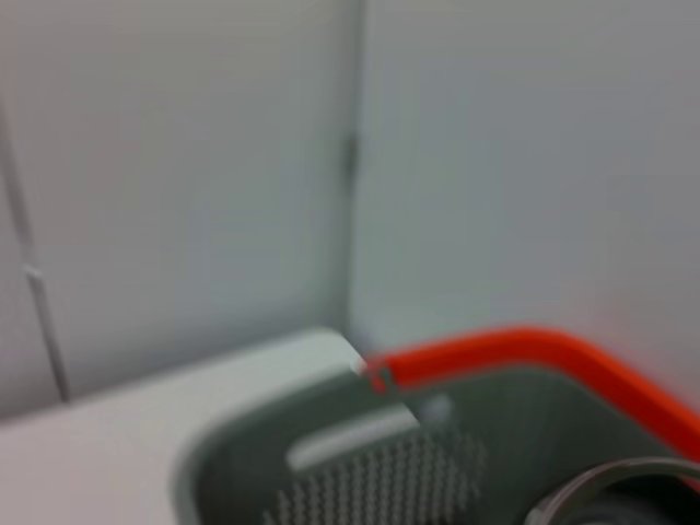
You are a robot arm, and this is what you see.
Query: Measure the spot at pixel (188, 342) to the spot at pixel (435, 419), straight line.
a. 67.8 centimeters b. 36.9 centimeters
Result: b. 36.9 centimeters
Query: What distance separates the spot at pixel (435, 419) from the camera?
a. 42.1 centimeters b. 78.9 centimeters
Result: a. 42.1 centimeters
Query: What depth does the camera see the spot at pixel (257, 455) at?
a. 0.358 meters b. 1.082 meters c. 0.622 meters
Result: a. 0.358 meters
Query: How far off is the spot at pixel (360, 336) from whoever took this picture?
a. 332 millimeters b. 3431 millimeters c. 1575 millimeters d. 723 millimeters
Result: d. 723 millimeters
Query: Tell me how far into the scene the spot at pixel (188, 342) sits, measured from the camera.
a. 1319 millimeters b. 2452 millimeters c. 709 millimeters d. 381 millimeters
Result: c. 709 millimeters
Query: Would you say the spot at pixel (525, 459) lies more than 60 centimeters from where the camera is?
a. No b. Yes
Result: a. No
